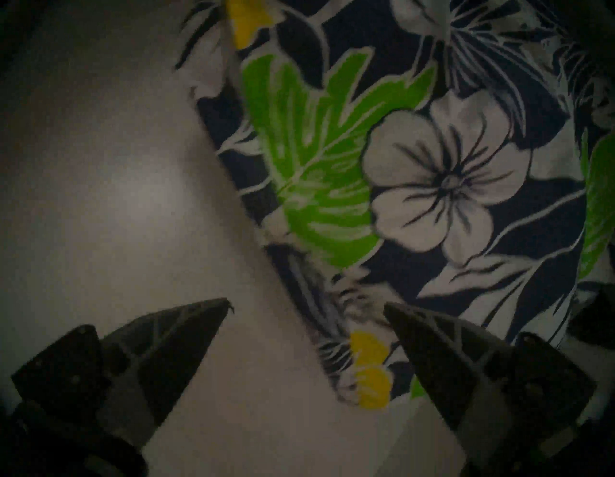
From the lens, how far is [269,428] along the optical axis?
327 millimetres

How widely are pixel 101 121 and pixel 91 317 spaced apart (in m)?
0.231

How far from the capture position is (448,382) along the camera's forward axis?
0.065 meters

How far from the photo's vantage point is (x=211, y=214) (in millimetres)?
296

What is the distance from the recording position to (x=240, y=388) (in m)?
0.309

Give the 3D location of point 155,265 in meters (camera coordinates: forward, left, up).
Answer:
(0.263, 0.179, -0.034)

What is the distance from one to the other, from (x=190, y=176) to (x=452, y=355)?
1.020 ft

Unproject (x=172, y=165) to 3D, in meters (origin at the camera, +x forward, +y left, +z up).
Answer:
(0.274, 0.164, 0.089)

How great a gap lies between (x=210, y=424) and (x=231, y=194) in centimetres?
32.2

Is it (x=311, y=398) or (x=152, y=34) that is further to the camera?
(x=311, y=398)

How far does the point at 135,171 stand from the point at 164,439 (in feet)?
1.148

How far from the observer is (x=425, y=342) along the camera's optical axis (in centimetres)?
7.8

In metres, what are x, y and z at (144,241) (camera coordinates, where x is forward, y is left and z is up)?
(0.258, 0.189, -0.006)

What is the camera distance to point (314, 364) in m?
0.371

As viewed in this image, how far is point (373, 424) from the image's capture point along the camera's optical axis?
0.435 metres

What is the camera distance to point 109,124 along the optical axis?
0.772 ft

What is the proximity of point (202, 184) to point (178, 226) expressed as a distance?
61 mm

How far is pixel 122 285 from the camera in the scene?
0.244 meters

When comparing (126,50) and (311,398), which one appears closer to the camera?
(126,50)
